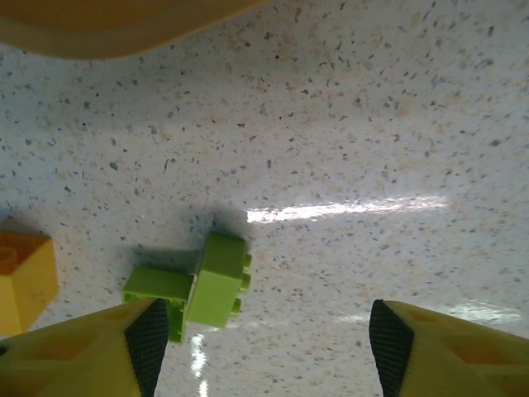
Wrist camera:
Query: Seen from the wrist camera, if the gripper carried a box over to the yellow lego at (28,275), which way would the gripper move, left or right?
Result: left
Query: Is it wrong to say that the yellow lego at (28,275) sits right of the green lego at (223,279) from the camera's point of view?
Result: yes
